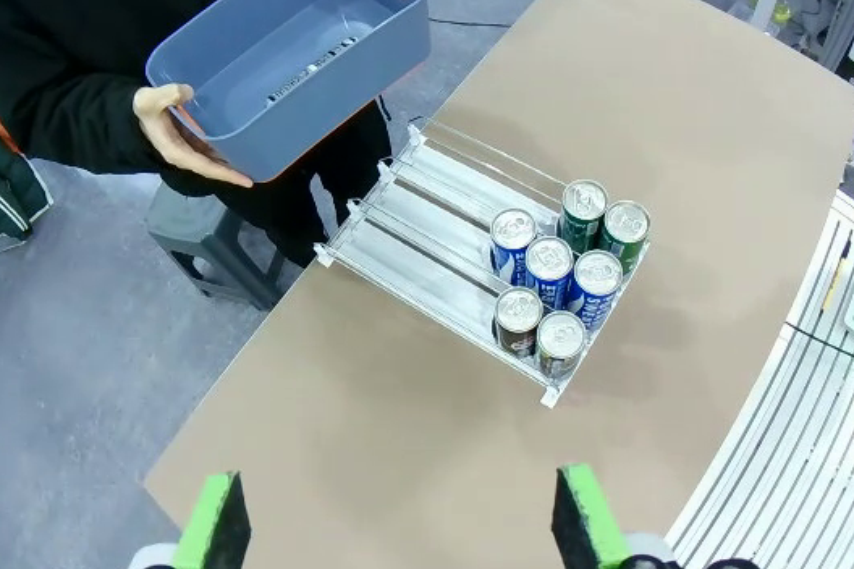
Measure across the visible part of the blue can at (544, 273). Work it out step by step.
True span ≈ 4.9 cm
Endpoints: (526, 273), (571, 273)
Span in pixels = 571 - 526 = 45 px
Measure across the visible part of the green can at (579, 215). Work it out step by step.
True span ≈ 4.4 cm
Endpoints: (563, 214), (602, 218)
Span in pixels = √((602 - 563)² + (218 - 214)²) = 39 px
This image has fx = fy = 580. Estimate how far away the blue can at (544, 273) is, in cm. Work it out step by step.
Depth = focal length × true span / span in pixels = 580 × 4.9 / 45 = 63.2 cm
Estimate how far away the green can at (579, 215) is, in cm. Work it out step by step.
Depth = focal length × true span / span in pixels = 580 × 4.4 / 39 = 65.4 cm
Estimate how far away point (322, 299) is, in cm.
79.8
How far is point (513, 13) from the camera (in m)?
2.073
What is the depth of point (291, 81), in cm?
64.0
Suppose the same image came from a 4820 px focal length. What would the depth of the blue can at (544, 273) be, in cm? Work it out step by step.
Depth = focal length × true span / span in pixels = 4820 × 4.9 / 45 = 524.8 cm
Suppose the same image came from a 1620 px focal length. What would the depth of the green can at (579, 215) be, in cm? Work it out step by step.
Depth = focal length × true span / span in pixels = 1620 × 4.4 / 39 = 182.8 cm
